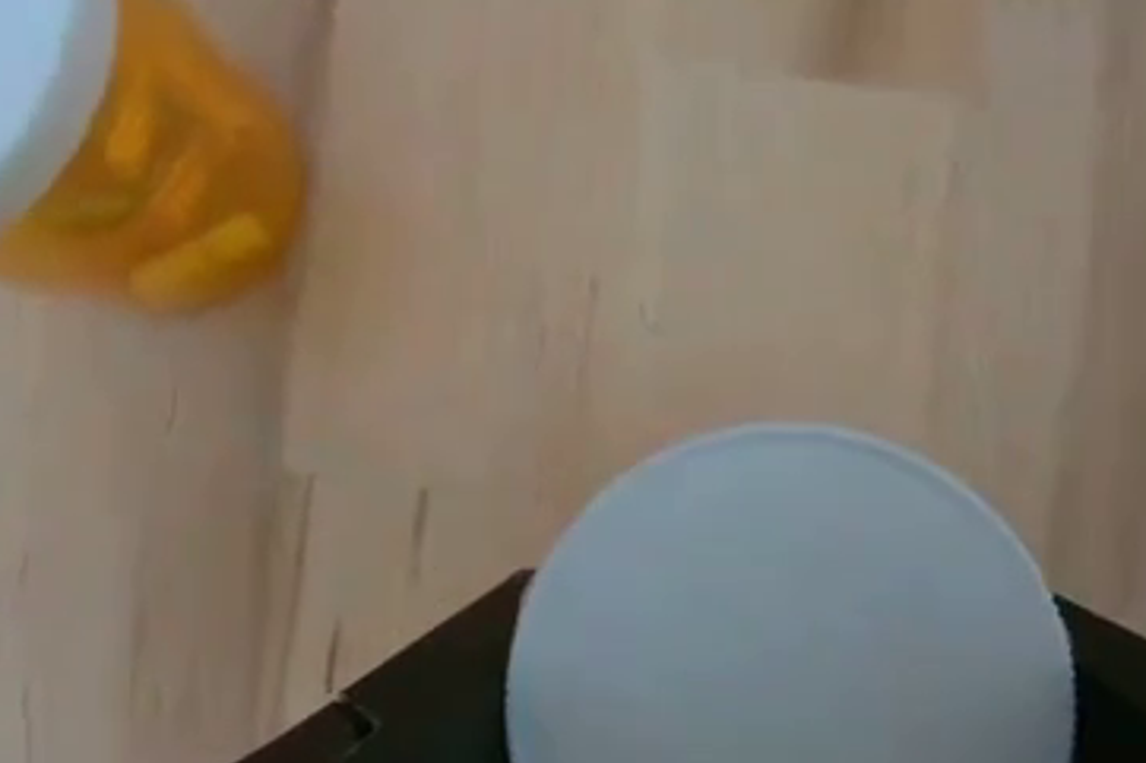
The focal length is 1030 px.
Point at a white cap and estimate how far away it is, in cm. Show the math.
Position in the image: (789, 701)
Endpoints: (508, 707), (1071, 707)
Apparent span = 1071 − 508 = 563 px
Actual span ≈ 4.5 cm
Depth = focal length × actual span / apparent span = 1030 × 4.5 / 563 = 8.2 cm
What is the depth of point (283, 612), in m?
0.15
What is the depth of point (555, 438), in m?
0.15
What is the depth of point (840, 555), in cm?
8.0
